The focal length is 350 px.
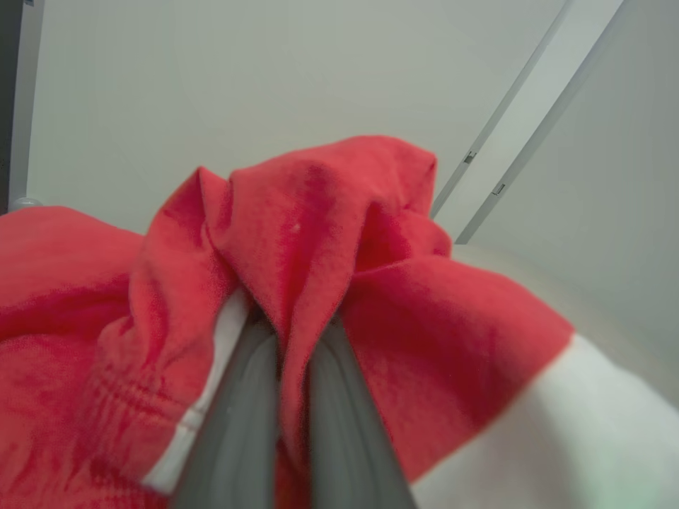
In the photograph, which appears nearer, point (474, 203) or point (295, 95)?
point (295, 95)

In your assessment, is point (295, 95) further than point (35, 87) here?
Yes

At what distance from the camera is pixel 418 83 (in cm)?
76.5

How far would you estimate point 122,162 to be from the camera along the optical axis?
1.457 feet

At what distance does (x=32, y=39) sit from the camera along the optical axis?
12.03 inches

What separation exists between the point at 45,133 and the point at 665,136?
1083 mm

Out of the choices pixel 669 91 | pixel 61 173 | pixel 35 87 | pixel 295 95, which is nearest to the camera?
pixel 35 87

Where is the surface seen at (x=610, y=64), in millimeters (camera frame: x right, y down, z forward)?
(602, -423, 814)

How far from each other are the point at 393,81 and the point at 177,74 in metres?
0.441

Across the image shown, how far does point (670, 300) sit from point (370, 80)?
0.739 m

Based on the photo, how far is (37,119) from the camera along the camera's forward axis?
0.349m

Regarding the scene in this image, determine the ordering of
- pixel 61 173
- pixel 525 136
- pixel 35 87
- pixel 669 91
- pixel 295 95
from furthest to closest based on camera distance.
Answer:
pixel 525 136 → pixel 669 91 → pixel 295 95 → pixel 61 173 → pixel 35 87

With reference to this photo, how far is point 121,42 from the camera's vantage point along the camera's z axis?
14.24 inches

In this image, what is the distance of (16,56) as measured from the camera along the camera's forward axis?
0.999ft

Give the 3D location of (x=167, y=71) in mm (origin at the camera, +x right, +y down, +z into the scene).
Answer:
(-218, -236, 414)

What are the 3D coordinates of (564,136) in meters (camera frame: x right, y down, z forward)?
(0.537, -0.284, 0.888)

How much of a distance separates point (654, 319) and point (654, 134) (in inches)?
14.95

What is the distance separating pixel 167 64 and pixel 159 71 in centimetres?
1.4

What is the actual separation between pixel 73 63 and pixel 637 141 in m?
1.024

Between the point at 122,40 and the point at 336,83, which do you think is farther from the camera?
the point at 336,83

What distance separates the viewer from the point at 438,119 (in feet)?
2.948

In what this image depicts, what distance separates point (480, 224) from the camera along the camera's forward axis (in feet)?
3.372

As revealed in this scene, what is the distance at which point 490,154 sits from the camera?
3.252ft
